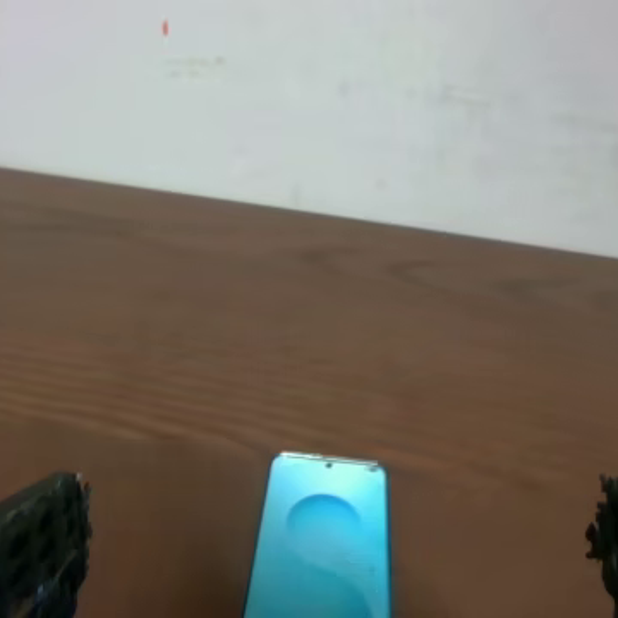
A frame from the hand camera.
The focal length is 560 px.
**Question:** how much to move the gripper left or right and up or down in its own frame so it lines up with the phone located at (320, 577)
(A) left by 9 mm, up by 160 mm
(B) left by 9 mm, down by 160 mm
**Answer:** B

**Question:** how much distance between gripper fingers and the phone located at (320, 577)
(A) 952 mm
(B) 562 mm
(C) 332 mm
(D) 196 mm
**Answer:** D

